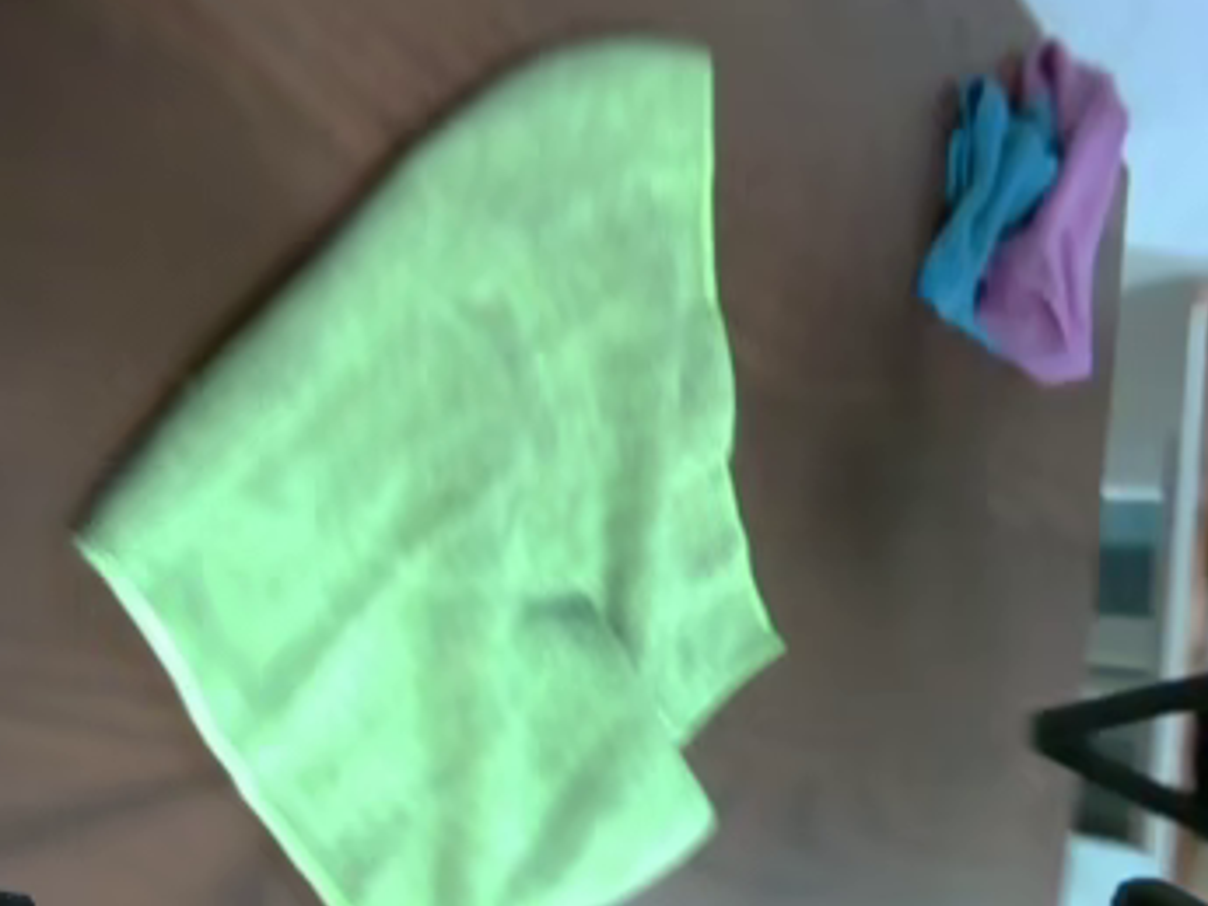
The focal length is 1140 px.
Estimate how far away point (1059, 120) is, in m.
0.717
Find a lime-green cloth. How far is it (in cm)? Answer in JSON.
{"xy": [411, 540], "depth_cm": 36.7}
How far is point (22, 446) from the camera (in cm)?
27.5
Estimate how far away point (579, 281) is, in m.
0.426
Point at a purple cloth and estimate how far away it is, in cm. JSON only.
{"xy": [1034, 309], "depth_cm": 70.3}
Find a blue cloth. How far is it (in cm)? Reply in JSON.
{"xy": [1003, 162], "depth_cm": 68.0}
